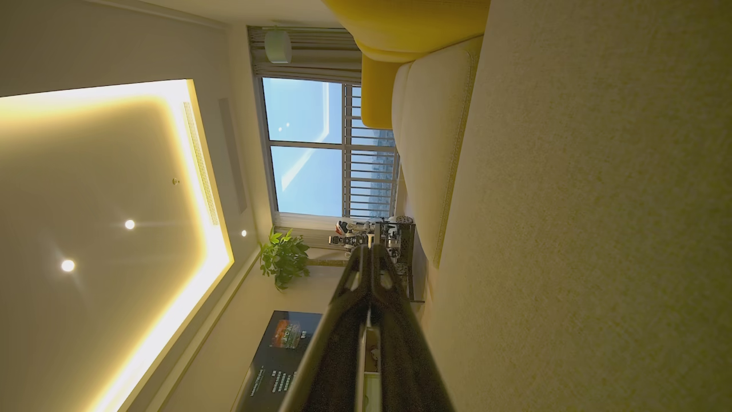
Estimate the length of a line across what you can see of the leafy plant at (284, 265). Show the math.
Physical size ≈ 76.5 cm
Edges: (284, 234), (285, 288)
Size in the image = √((285 − 284)² + (288 − 234)²) = 54 px
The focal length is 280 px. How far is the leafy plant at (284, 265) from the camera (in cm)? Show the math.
Distance = focal length × physical size ÷ size in the image = 280 × 76.5 ÷ 54 = 396.7 cm
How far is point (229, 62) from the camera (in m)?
3.540
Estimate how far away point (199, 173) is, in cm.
311.0
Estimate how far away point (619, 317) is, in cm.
13.4
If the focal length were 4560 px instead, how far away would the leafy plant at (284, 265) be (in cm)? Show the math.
Distance = focal length × physical size ÷ size in the image = 4560 × 76.5 ÷ 54 = 6460.0 cm
